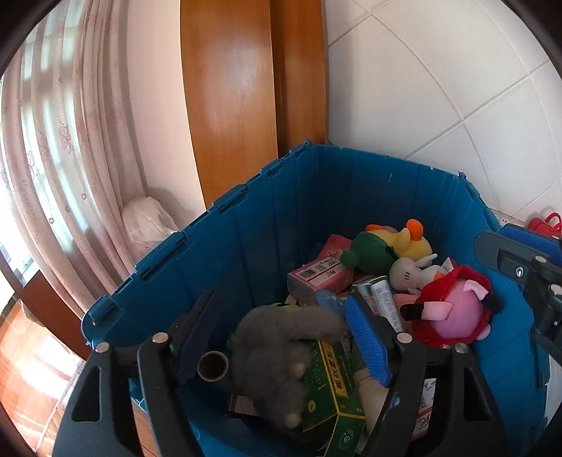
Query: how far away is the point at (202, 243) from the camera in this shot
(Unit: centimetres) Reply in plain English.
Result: Close to 22.5 cm.
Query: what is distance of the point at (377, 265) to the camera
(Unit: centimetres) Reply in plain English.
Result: 37.6 cm, roughly.
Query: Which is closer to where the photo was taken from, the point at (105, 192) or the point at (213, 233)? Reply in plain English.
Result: Should be the point at (213, 233).
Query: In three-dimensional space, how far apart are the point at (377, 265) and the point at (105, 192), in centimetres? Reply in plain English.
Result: They're about 120.7 cm apart.
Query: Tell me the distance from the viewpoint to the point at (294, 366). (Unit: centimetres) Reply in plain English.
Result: The point at (294, 366) sits about 19.1 cm away.
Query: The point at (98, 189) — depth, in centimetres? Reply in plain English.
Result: Roughly 77.3 cm.
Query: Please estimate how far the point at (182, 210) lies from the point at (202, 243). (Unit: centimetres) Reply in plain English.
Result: The distance is about 106.1 cm.
